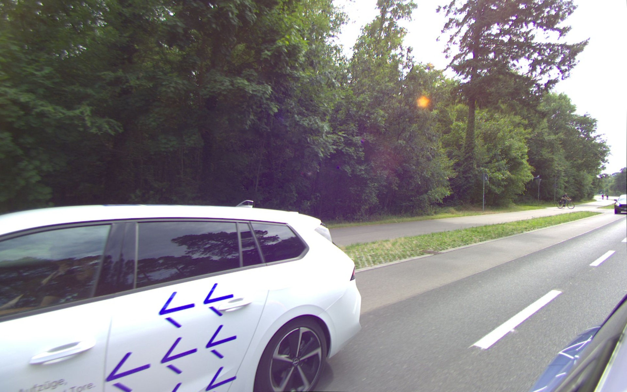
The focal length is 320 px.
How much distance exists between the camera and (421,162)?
18.9 meters

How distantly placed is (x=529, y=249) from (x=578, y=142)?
63621 mm

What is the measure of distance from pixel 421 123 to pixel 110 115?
43.5 feet

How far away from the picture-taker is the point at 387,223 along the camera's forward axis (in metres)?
15.3

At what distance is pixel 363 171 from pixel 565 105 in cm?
5891

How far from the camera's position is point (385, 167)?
19419 mm

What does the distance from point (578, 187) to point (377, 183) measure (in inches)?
2633

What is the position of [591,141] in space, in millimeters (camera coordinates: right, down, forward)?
(48244, -8396, 55358)

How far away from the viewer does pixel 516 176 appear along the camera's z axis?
30.8 meters

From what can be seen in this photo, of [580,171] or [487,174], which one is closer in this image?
[487,174]

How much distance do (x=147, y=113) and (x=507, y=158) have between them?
1228 inches

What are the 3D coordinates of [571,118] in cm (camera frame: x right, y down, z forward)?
(4689, -1278, 5794)

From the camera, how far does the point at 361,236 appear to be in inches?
437

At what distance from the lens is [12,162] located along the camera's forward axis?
9.03 m

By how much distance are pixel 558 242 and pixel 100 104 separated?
15196 mm

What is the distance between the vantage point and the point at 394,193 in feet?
70.6

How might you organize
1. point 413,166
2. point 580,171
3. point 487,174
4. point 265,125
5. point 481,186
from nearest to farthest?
1. point 265,125
2. point 413,166
3. point 487,174
4. point 481,186
5. point 580,171

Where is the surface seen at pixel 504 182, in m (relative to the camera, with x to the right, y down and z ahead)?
(17.63, -0.82, 29.30)

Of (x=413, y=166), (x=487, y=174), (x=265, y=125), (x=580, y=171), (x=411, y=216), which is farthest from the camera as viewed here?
(x=580, y=171)

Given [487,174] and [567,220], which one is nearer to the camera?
[567,220]

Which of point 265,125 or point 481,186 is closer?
point 265,125

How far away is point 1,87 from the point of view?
23.8 feet

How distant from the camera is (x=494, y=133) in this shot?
3303 cm
